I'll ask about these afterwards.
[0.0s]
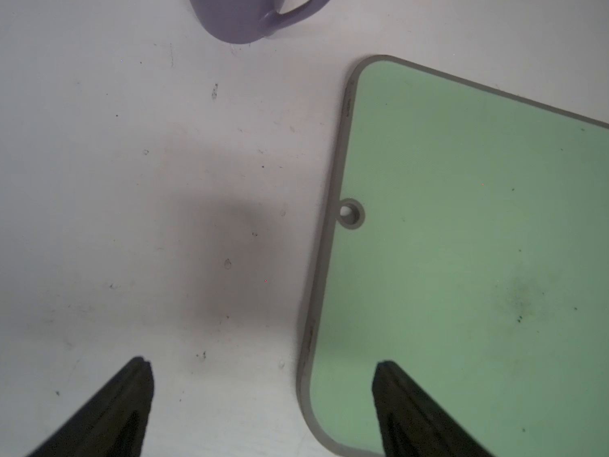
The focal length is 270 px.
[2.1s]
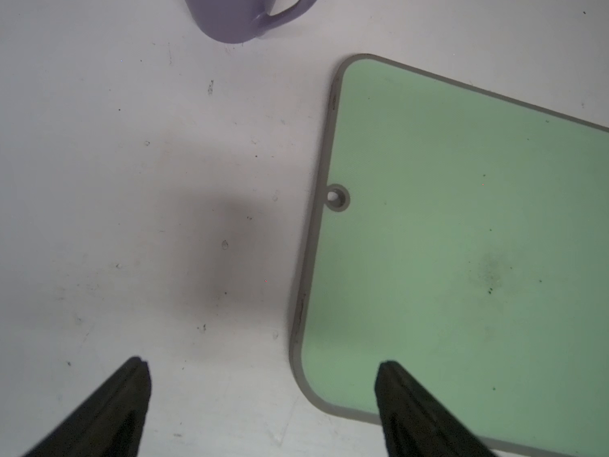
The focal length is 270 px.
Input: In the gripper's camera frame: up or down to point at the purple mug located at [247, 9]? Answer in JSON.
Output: {"estimate": "up"}
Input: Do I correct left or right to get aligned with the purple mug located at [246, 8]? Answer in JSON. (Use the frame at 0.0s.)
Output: {"estimate": "left"}
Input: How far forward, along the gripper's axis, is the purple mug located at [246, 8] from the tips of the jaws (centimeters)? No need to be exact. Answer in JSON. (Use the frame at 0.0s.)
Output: {"estimate_cm": 14}
